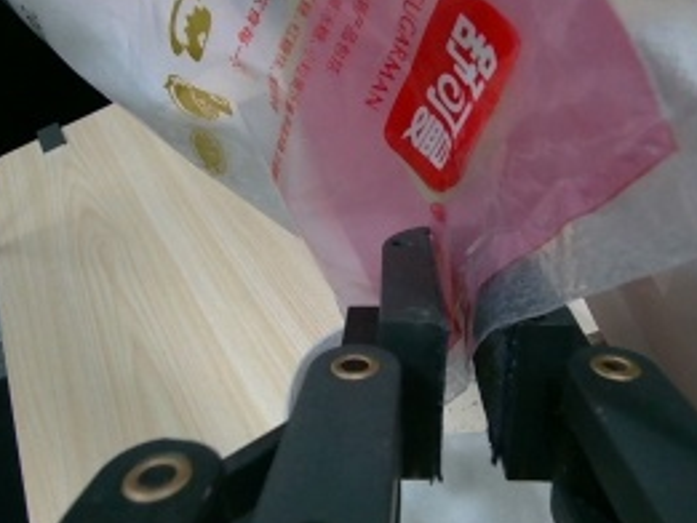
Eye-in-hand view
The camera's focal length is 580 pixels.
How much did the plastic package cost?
The photo doesn't show what it cost.
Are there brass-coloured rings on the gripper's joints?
Yes, there are.
If I'm looking through this camera, how far away is the bag at pixel (x=466, y=308), in mm? Reply in plain English.
I'd estimate 92 millimeters.
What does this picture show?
A dark robotic gripper is at a pink and white plastic package with a red logo, above a light wood-grain surface.
